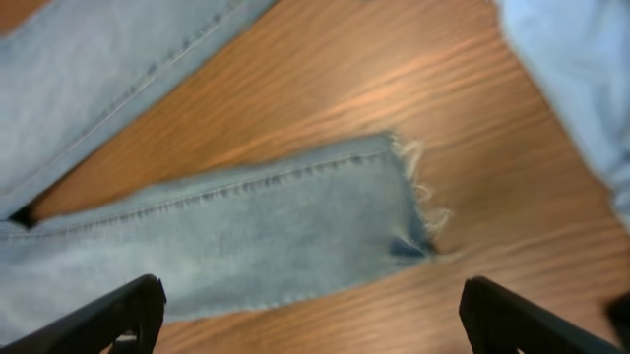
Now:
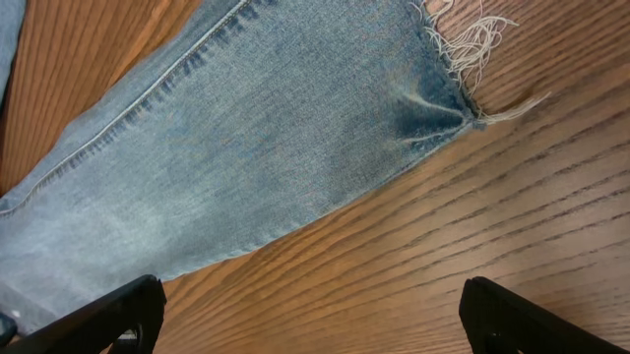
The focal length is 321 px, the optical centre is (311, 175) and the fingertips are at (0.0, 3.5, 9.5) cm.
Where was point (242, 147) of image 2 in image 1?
[289, 237]
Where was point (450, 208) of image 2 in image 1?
[410, 302]
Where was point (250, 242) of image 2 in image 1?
[272, 301]
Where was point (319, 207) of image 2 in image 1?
[332, 287]
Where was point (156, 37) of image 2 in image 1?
[247, 155]
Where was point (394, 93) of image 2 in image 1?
[392, 231]
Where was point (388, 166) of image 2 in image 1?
[381, 270]
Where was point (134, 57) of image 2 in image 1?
[225, 160]
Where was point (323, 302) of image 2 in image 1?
[313, 353]
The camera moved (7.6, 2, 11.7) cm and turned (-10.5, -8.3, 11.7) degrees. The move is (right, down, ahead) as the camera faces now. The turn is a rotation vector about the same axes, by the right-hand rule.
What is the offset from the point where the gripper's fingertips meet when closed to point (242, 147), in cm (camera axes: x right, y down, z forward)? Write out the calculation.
In image 1: (289, 237)
Lens distortion: small
Without the rotation = (289, 237) rotated by (10.5, 8.3, -11.7) degrees = (342, 176)
Parallax in x = 342 − 242 = 100 px
Pixels from centre = 342 − 311 = 31 px
Depth = (focal length × move right − pixels from centre × move ahead) / parallax = (321 × 7.6 − 31 × 11.7) / 100 = (2439.6 − 362.7) / 100 = 2076.9 / 100 = 20.8 cm
Right of the camera = (x − centre x) × depth / focal length = (242 − 311) × 20.8 / 321 = -4.5 cm
Down from the camera = (y − centre y) × depth / focal length = (147 − 175) × 20.8 / 321 = -1.8 cm
Offset = (right, down, depth) − fingertips = (-4.5, -1.8, 20.8) − (0.0, 3.5, 9.5) = (-4.5, -5.3, 11.3) cm
Would closing now pinch that exact spot? no
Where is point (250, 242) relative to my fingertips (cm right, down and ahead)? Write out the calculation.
In image 1: (272, 301)
Lens distortion: small
Without the rotation = (272, 301) rotated by (10.5, 8.3, -11.7) degrees = (338, 237)
Parallax in x = 338 − 250 = 88 px
Pixels from centre = 338 − 311 = 27 px
Depth = (focal length × move right − pixels from centre × move ahead) / parallax = (321 × 7.6 − 27 × 11.7) / 88 = (2439.6 − 315.9) / 88 = 2123.7 / 88 = 24.1 cm
Right of the camera = (x − centre x) × depth / focal length = (250 − 311) × 24.1 / 321 = -4.6 cm
Down from the camera = (y − centre y) × depth / focal length = (242 − 175) × 24.1 / 321 = 5.0 cm
Offset = (right, down, depth) − fingertips = (-4.6, 5.0, 24.1) − (0.0, 3.5, 9.5) = (-4.6, 1.5, 14.6) cm
Would closing now pinch that exact spot? no
